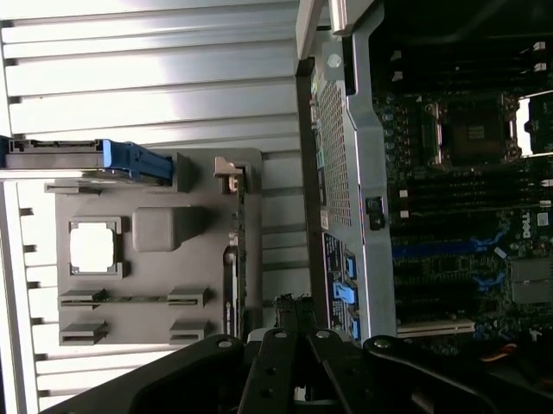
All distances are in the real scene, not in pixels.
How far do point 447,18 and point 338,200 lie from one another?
19.8 cm

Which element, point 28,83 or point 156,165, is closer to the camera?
point 156,165

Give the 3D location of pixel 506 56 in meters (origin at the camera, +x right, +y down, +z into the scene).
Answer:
(0.235, -0.158, 0.342)

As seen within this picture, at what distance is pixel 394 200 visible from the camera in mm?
343

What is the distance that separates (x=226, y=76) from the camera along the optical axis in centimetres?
36.1

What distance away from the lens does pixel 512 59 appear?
1.123 feet

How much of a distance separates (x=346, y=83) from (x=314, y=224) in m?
0.168

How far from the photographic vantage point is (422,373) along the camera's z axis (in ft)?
0.293

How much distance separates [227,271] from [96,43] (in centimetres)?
28.5

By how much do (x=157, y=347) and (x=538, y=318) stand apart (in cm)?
40.9

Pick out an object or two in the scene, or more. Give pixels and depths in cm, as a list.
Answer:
- square processor chip [94, 247]: 34.3 cm
- green motherboard [449, 249]: 34.8 cm
- grey holder [169, 228]: 22.0 cm
- thin RAM stick [130, 300]: 34.4 cm
- open computer case [341, 172]: 23.9 cm
- silver hard drive [53, 149]: 20.8 cm

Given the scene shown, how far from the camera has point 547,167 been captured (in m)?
0.348

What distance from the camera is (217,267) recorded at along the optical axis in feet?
1.189

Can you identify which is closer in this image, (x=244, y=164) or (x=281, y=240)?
(x=244, y=164)

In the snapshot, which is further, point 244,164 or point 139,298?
point 139,298

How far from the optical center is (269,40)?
36.0 centimetres

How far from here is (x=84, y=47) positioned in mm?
360

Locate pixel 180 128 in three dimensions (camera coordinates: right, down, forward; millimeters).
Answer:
(-102, -88, 363)
